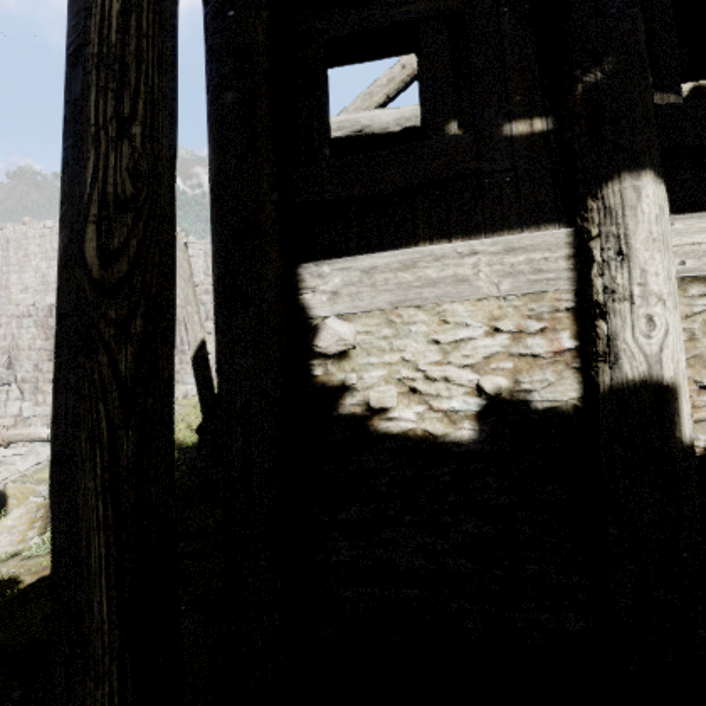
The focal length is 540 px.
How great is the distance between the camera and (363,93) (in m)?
8.77

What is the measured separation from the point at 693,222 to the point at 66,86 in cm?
383

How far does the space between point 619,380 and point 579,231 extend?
3.35 ft

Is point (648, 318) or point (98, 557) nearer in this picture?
point (98, 557)

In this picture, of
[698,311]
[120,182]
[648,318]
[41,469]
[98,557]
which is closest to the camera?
[98,557]

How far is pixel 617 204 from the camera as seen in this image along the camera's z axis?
3.61 m

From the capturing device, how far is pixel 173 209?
2013 millimetres

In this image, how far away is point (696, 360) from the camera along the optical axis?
3854 millimetres

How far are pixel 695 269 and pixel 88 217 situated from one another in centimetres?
375

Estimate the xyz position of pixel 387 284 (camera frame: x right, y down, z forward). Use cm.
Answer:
(22, -49, 395)

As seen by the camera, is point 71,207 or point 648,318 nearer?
point 71,207

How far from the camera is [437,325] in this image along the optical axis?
395 cm

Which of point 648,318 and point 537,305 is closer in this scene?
point 648,318

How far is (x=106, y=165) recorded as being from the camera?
1.80 metres

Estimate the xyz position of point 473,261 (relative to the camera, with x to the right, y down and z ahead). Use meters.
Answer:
(0.81, -0.64, 3.91)

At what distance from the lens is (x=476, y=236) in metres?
3.94

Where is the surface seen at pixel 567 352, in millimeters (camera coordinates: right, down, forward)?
(1428, -1, 3872)

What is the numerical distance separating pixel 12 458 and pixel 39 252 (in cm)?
2089

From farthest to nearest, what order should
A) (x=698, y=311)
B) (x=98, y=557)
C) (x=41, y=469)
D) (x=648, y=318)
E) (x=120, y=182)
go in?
(x=41, y=469), (x=698, y=311), (x=648, y=318), (x=120, y=182), (x=98, y=557)

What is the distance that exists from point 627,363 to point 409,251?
157 centimetres

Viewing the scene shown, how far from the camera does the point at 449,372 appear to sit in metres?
3.94

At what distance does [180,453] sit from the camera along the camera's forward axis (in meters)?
12.7

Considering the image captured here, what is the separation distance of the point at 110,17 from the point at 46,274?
33.0 metres
